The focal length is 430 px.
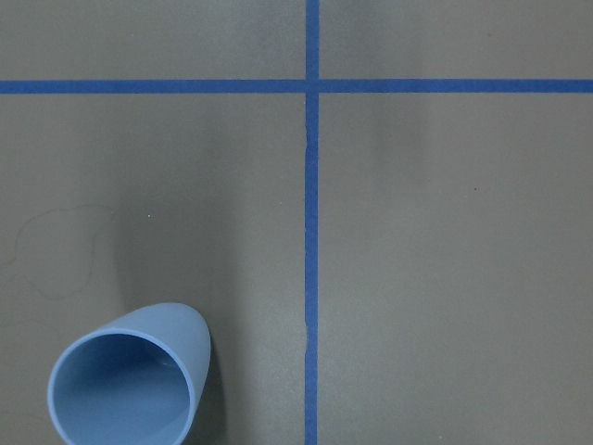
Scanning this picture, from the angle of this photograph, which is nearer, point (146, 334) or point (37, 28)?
point (146, 334)

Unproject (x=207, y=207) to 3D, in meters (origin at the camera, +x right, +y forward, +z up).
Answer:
(-0.070, 0.333, 0.011)

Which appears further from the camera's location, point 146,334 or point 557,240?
point 557,240

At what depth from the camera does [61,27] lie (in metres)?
0.324

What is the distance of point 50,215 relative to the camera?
1.091 ft

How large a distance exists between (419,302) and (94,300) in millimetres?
256

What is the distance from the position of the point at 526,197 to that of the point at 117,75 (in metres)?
0.330

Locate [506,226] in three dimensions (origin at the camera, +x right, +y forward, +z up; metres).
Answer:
(0.164, 0.335, -0.004)

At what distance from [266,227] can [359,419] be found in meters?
0.172

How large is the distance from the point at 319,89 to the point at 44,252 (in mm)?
249

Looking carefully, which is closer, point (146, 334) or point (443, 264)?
point (146, 334)

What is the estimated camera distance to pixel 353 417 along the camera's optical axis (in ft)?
1.126

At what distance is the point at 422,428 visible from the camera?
34.4cm

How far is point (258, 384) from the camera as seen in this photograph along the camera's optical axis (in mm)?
341

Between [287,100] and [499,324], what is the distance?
0.798 feet

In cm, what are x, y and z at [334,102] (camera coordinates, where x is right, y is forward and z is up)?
(2.9, 32.8, 9.1)

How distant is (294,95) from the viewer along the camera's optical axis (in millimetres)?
328

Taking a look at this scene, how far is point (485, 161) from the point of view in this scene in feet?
1.087

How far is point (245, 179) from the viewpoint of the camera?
33.2 cm

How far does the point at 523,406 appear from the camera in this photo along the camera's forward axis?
0.344m

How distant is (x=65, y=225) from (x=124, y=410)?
0.149 metres
